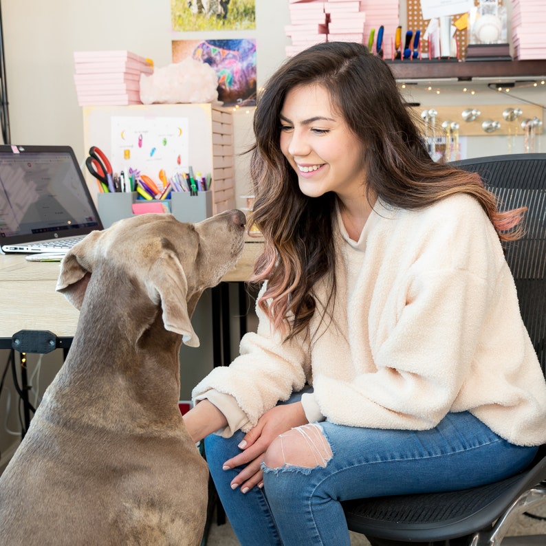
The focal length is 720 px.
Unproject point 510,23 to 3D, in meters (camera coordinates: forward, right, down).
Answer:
(2.26, 0.75, -0.78)

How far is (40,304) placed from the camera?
150 centimetres

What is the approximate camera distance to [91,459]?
1024mm

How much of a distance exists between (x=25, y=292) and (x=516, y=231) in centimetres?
100

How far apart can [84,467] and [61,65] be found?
69.7 inches

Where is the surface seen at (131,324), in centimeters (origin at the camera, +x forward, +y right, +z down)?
(108, -21, 8)

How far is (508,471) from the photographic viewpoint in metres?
1.20

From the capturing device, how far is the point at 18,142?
2459 mm

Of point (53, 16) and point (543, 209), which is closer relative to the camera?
point (543, 209)

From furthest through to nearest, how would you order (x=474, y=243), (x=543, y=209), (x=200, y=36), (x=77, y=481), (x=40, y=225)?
(x=200, y=36)
(x=40, y=225)
(x=543, y=209)
(x=474, y=243)
(x=77, y=481)

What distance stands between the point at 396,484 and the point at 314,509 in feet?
0.45

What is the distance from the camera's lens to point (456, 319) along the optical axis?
1137mm

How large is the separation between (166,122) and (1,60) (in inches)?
25.6

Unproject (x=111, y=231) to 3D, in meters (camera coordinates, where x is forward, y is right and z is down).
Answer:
(1.14, -0.25, -0.07)

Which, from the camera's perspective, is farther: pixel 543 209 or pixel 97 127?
pixel 97 127

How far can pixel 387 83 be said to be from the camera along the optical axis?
1.31m

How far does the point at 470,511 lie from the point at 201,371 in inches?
65.6

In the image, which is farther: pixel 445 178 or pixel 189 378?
pixel 189 378

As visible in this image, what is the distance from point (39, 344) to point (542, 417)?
96cm

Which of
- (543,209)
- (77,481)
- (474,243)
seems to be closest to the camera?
(77,481)

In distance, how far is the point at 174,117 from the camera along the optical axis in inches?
84.2

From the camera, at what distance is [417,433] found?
46.2 inches

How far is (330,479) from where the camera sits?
1132 mm
